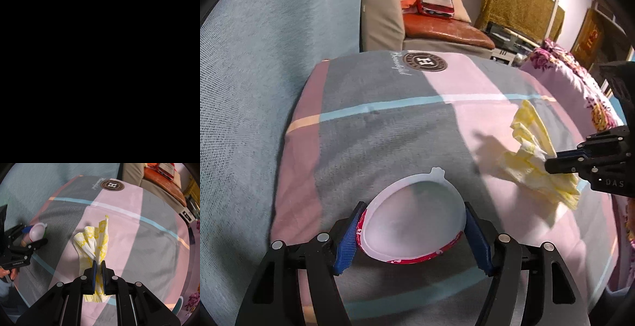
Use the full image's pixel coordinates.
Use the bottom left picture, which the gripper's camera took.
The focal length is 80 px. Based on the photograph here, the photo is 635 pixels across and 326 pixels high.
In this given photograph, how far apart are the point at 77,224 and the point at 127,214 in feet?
0.413

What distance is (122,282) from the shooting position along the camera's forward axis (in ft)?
0.216

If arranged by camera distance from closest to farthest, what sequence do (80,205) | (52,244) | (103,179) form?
(52,244) < (80,205) < (103,179)

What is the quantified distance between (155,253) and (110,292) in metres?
0.145

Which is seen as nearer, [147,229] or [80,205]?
[147,229]

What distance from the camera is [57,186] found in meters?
0.265

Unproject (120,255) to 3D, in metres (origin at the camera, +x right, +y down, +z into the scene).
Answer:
(0.042, 0.024, 0.146)

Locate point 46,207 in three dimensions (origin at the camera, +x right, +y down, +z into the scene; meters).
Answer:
(-0.182, -0.127, 0.203)

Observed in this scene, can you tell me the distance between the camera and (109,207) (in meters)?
0.181

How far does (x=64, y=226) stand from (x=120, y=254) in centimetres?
14.8

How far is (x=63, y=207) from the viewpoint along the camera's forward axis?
0.631ft

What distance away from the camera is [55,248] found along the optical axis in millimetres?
161

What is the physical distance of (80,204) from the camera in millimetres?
190

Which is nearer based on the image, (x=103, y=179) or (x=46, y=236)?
(x=46, y=236)

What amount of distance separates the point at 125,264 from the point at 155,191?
94.6cm

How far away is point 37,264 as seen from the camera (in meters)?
0.152

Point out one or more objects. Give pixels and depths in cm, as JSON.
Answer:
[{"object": "napkin", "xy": [92, 243], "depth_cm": 13.3}]

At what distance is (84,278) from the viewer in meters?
0.072
